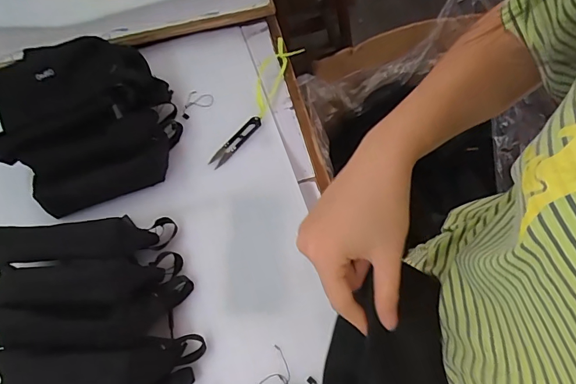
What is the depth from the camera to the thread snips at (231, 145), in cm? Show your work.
Edges: (261, 119), (214, 168)
True size across the view ≈ 10.2 cm
Size in pixels = √((261 - 214)² + (168 - 119)²) = 68 px
Focal length ≈ 430 px
Depth = focal length × true size / size in pixels = 430 × 10.2 / 68 = 64.5 cm
